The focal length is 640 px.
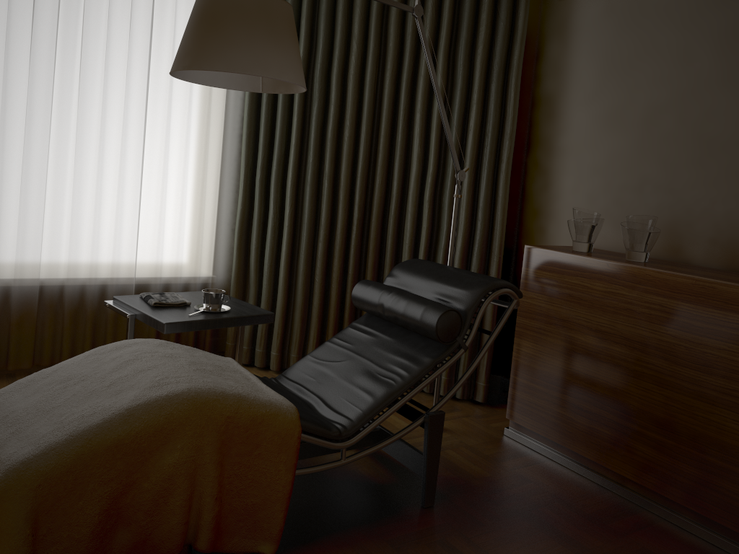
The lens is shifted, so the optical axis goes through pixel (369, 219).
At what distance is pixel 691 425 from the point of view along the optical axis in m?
2.24

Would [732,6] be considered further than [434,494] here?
Yes

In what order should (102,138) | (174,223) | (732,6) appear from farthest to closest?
(174,223), (102,138), (732,6)

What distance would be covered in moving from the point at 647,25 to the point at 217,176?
7.70 ft

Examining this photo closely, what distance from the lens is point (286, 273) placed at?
11.6 feet

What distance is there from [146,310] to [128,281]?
899 mm

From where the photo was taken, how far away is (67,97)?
10.3 ft

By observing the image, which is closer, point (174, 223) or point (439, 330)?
point (439, 330)

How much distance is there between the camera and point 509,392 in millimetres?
2945

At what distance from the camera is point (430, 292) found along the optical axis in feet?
8.23

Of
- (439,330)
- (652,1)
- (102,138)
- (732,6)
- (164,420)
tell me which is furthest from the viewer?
(102,138)

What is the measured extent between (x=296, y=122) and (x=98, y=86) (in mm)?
1016

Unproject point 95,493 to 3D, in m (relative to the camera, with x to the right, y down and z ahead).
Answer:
(-0.69, 0.69, 1.60)

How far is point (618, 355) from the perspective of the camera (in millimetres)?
2487

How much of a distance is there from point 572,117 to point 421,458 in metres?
1.89

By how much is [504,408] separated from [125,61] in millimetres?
2667

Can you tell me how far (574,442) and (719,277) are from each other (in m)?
0.90

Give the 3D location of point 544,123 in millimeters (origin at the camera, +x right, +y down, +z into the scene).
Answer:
(934, -512, 3403)

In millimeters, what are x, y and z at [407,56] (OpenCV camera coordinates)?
(202, -870, 3401)

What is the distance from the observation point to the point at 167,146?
3.41 meters

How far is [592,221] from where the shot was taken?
2.76m

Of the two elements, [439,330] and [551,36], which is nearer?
[439,330]

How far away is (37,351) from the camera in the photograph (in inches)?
127
